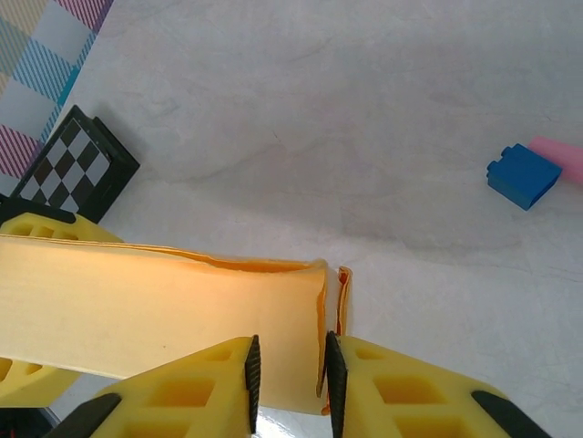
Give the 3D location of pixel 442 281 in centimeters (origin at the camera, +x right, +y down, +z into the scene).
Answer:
(13.6, 5.4, 31.3)

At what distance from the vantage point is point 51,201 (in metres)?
0.55

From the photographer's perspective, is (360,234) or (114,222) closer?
(360,234)

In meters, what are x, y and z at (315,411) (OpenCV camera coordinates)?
(0.008, 0.054, 0.101)

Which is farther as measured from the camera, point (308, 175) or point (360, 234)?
point (308, 175)

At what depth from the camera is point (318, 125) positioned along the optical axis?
41.6 cm

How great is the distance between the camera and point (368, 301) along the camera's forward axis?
0.34 metres

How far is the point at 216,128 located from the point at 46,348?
1.341 feet

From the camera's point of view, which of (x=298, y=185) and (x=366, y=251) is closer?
(x=366, y=251)

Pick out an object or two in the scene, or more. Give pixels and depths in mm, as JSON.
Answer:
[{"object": "pink stick", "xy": [560, 158], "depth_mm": 279}, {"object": "blue block", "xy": [521, 176], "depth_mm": 279}]

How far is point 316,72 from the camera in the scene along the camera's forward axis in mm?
438

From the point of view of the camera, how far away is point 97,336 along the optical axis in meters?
0.12

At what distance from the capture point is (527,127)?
0.32 m

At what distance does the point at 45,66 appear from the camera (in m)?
0.71

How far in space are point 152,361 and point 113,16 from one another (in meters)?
0.80

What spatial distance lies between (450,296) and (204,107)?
1.316 feet

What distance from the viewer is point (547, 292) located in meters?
0.28

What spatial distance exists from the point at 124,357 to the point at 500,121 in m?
0.35
